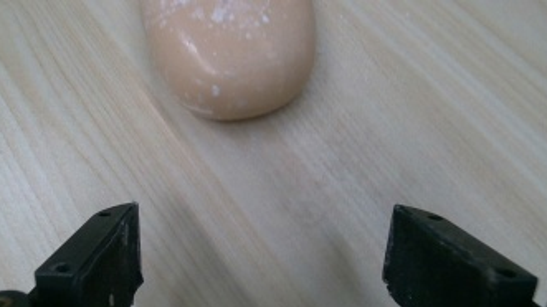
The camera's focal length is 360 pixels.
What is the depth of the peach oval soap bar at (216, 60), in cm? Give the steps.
Physical span ≈ 5.2 cm
Endpoints: (152, 60), (313, 60)
Span in the image = 313 − 152 = 161 px
Distance from the camera = focal length × physical span ÷ span in the image = 360 × 5.2 ÷ 161 = 11.6 cm
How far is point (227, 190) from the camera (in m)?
0.127
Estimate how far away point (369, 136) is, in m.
0.129
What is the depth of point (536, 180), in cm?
12.4
